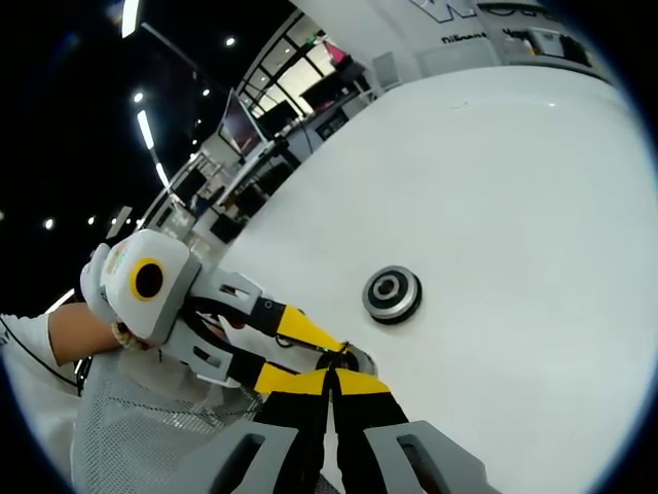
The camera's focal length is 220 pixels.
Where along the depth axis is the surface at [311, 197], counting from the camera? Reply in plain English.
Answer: The depth is 15.5 inches.
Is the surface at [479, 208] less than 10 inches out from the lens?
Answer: Yes
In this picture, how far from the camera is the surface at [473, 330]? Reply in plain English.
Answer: Approximately 4.4 inches.
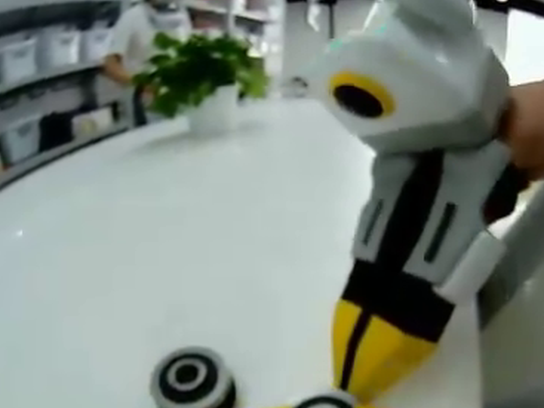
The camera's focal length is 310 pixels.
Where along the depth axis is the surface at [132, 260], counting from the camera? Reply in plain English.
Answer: The depth is 10.8 inches.
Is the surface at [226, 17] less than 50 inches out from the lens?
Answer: No
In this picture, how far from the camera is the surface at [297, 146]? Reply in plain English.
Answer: Approximately 24.7 inches.
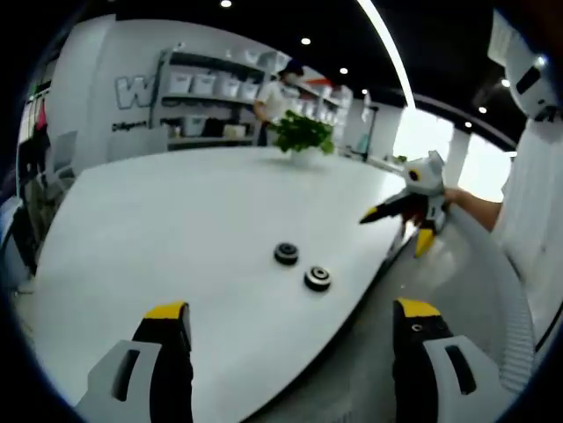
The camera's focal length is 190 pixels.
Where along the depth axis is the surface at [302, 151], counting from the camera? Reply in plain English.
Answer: The depth is 36.9 inches.
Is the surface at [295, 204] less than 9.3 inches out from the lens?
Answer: No
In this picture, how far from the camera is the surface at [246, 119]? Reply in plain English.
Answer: Approximately 108.5 inches.
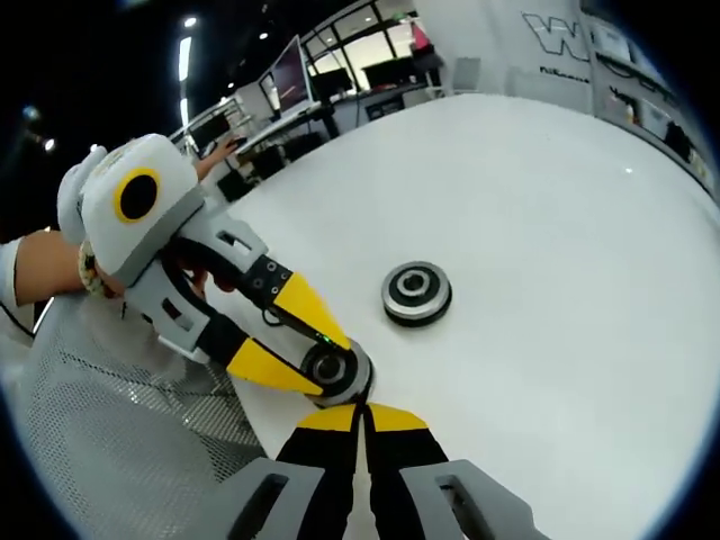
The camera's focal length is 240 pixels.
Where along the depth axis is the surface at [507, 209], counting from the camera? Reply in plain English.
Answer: The depth is 7.3 inches.
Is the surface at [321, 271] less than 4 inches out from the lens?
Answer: No
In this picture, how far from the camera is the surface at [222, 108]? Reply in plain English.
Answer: Approximately 101.9 inches.
